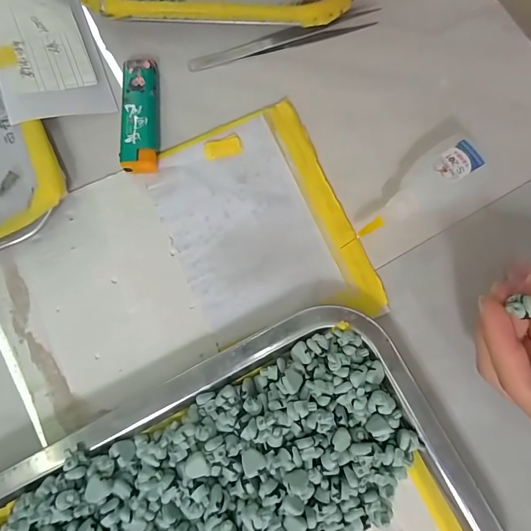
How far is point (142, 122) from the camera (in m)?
0.242
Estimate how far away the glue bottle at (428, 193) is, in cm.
23.5
